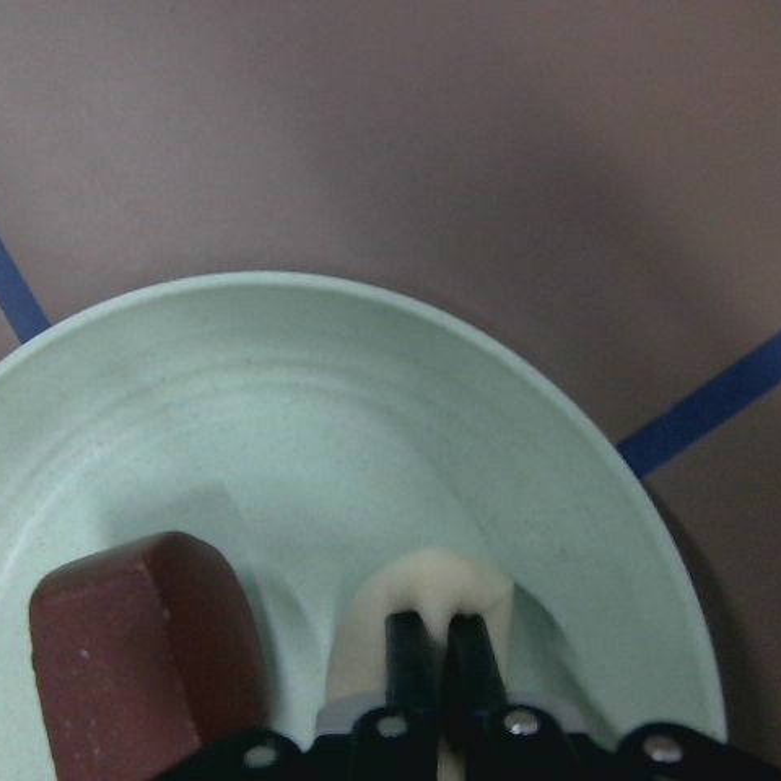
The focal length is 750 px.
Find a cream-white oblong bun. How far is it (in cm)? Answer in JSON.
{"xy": [428, 580], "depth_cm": 16.3}
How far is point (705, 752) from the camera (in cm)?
10.4
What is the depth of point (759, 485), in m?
0.17
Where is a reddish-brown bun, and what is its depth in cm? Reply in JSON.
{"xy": [142, 637], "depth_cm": 14.4}
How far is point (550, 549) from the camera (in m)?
0.17
